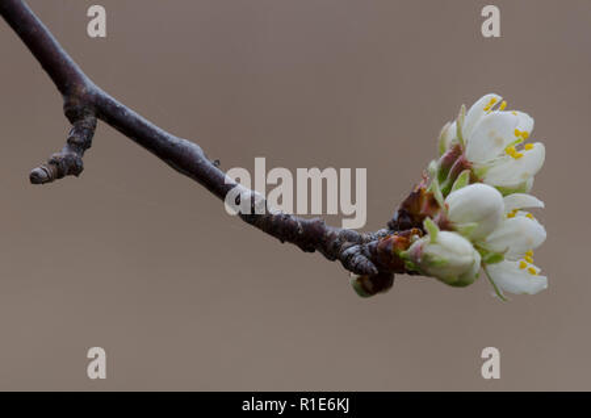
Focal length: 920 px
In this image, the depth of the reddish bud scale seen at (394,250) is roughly 9.2 cm.
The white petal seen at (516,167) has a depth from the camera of 9.5 cm.
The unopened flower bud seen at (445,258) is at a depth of 8.7 cm.
